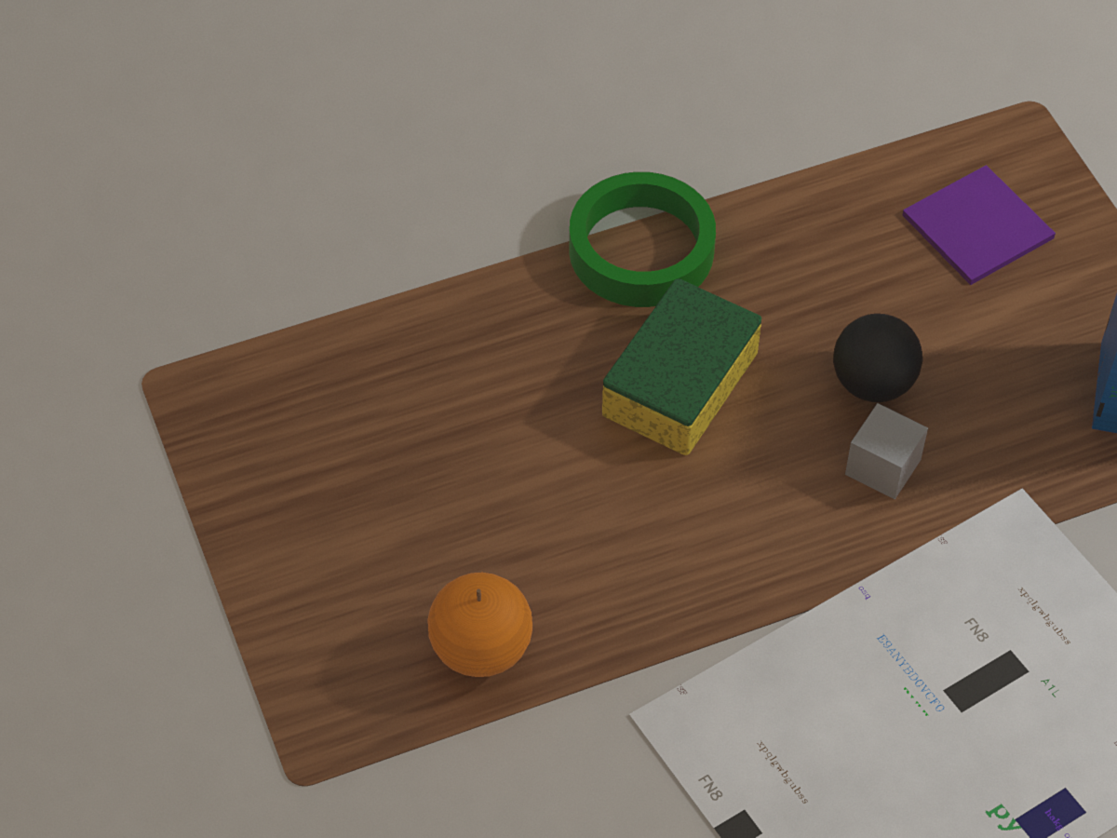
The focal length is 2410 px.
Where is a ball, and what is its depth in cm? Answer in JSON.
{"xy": [878, 358], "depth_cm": 150.7}
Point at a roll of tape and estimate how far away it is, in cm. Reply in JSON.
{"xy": [645, 195], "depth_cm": 163.5}
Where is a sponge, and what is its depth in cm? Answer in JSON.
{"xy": [680, 366], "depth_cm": 151.8}
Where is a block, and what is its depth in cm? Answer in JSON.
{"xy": [886, 451], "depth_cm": 148.5}
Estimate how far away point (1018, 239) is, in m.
1.62
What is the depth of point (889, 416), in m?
1.50
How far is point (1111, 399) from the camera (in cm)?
151.0
